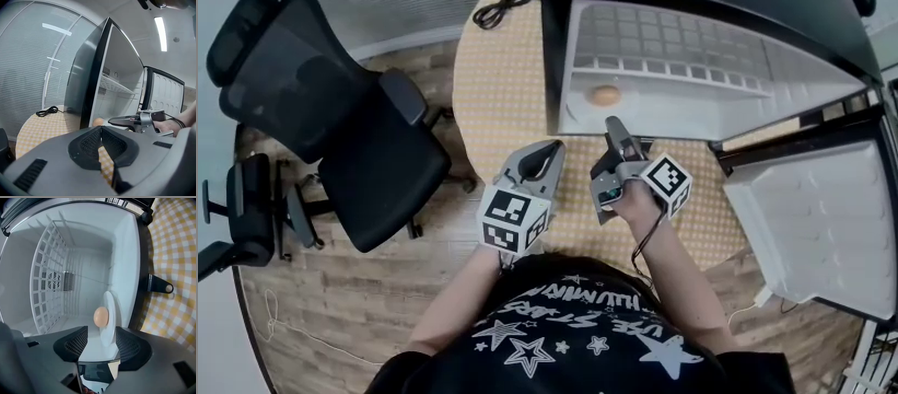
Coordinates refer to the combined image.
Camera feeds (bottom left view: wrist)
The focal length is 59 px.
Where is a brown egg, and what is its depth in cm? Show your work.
Position in the image: (101, 316)
Endpoints: (101, 306), (101, 327)
Size in pixels = 327 - 306 = 21 px
Physical size ≈ 5.4 cm
Distance = focal length * physical size / size in pixels = 59 * 5.4 / 21 = 15.2 cm
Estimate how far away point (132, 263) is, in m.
0.087
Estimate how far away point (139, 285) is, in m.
0.083
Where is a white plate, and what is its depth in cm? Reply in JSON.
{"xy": [110, 316], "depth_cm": 12.7}
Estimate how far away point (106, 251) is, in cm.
23.6
